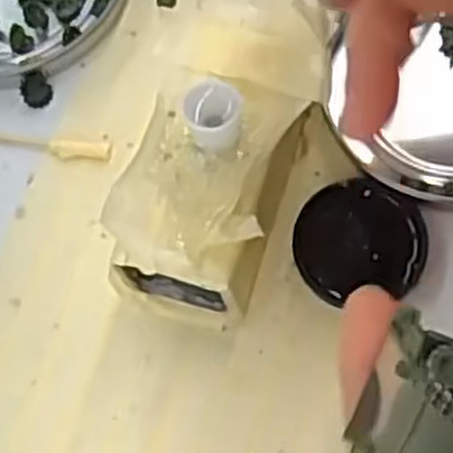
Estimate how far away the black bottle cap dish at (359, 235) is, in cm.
24.5
